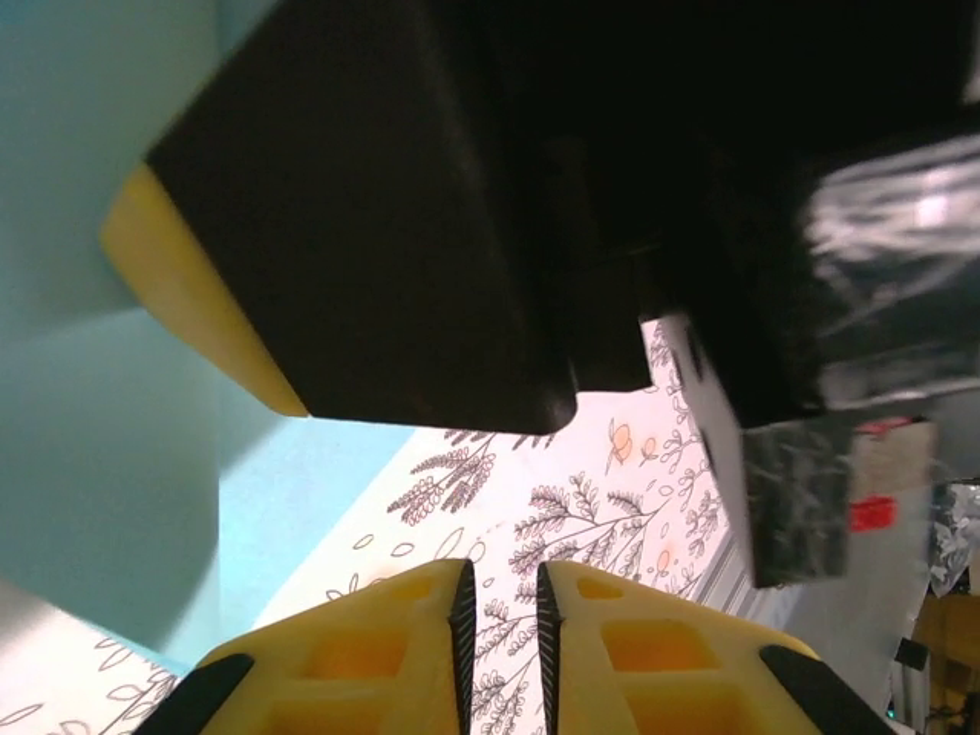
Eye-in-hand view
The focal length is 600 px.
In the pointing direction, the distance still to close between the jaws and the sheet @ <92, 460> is 0.4in.
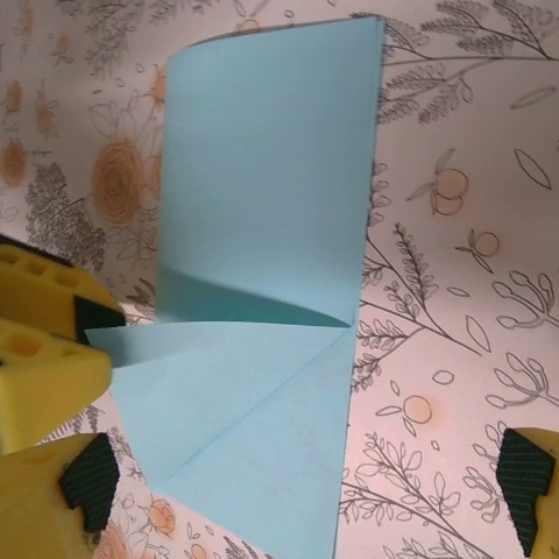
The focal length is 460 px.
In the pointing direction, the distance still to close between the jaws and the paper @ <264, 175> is 4.0in.
